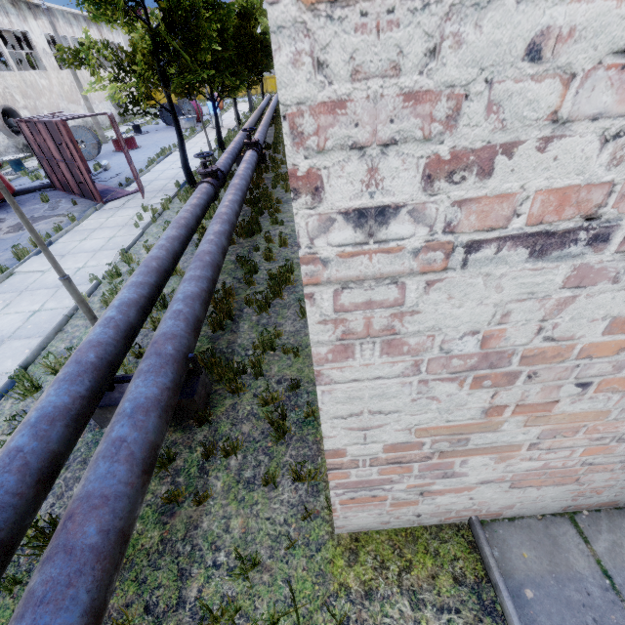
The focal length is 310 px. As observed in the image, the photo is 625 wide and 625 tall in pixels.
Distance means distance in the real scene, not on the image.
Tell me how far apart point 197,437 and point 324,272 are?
4009 mm

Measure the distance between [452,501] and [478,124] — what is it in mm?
3223

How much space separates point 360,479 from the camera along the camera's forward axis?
102 inches

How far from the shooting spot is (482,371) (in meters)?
1.80

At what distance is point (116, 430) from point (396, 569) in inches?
123

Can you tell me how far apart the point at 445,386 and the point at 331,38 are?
5.67ft

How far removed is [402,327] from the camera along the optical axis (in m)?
1.55

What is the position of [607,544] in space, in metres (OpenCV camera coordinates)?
(2.93, 2.30, 3.10)

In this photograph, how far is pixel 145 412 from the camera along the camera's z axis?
3.33 meters

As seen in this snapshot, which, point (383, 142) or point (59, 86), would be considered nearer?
point (383, 142)

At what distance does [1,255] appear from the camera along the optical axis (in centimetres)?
1012

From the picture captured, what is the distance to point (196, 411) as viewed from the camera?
4375mm

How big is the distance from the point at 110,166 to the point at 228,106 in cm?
2913

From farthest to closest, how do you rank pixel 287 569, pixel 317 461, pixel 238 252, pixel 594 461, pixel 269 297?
pixel 238 252, pixel 269 297, pixel 317 461, pixel 287 569, pixel 594 461

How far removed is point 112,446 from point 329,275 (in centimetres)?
296

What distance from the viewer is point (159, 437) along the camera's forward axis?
10.9 ft

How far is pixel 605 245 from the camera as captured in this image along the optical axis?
132cm

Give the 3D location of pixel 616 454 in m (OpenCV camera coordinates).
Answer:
(2.49, 1.16, 2.56)

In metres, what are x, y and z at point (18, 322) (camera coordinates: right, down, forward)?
(-6.64, 0.23, 7.05)

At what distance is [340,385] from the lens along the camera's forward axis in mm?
1806

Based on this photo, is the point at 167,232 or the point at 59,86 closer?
the point at 167,232

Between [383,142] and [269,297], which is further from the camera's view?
[269,297]

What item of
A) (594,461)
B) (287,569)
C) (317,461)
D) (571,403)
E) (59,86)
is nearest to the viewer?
(571,403)
